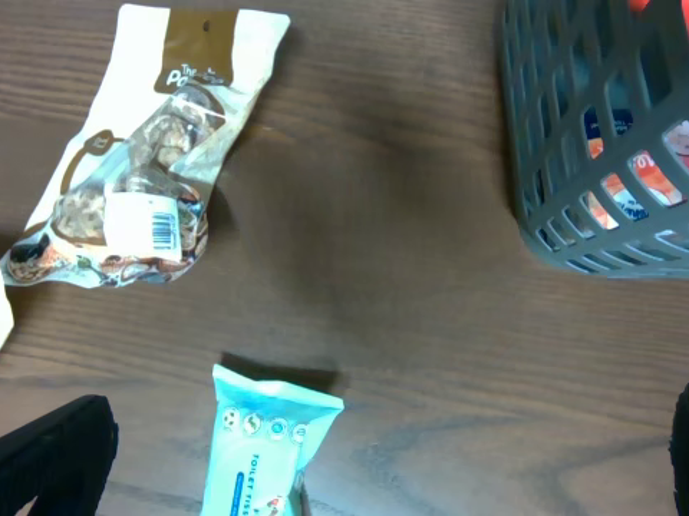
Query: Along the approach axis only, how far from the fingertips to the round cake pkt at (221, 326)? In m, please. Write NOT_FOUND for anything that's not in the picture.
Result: NOT_FOUND
Query: Point to the teal wipes pkt. Write NOT_FOUND for anything that's not in the picture.
Result: (267, 452)
Query: At which pixel can you see the brown-topped nut pouch, and how far away, in m? Write NOT_FOUND for anything that's not in the picture.
Result: (152, 158), 0.30 m
